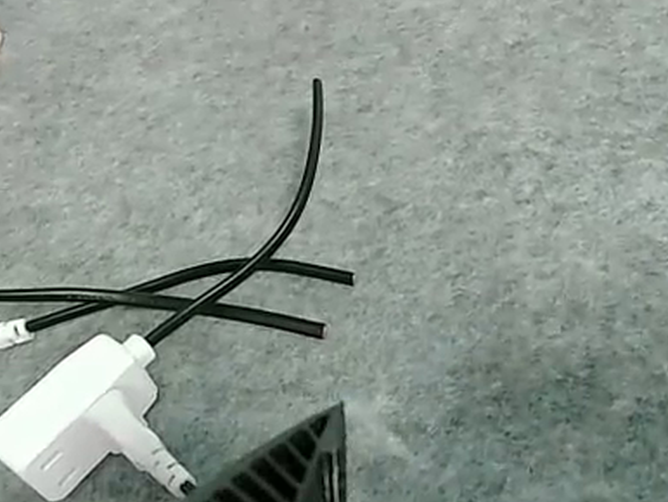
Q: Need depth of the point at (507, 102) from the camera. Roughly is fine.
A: 31 centimeters.
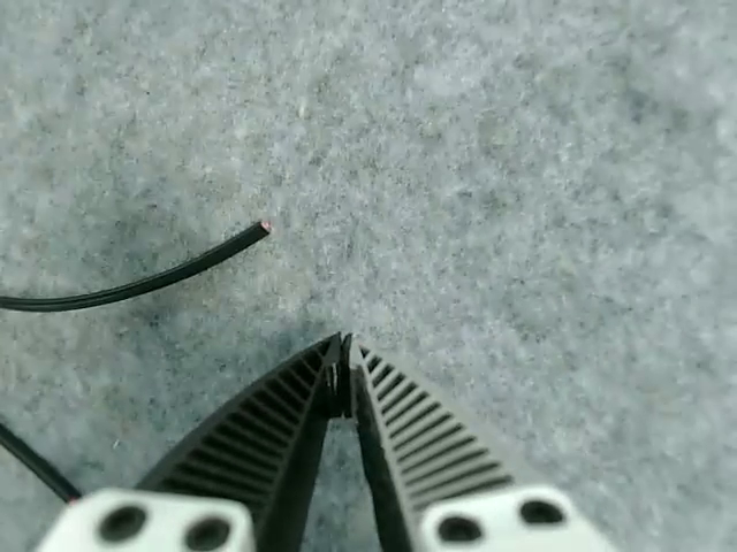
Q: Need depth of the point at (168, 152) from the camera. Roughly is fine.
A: 15 centimeters.
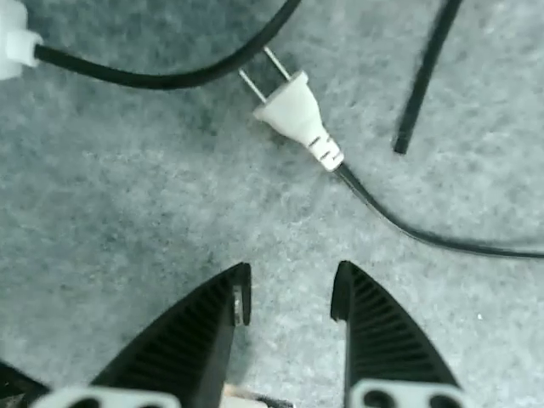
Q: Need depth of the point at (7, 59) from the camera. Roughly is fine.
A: 13 centimeters.
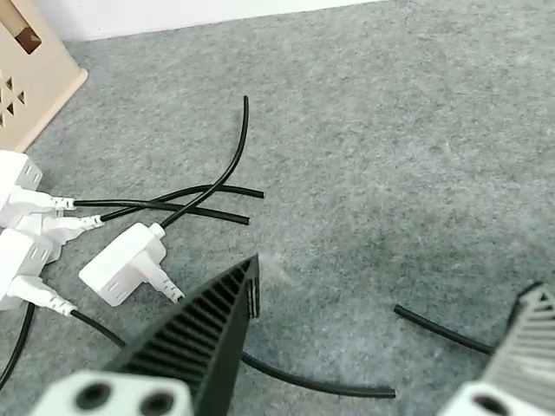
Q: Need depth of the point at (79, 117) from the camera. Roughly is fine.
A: 38 centimeters.
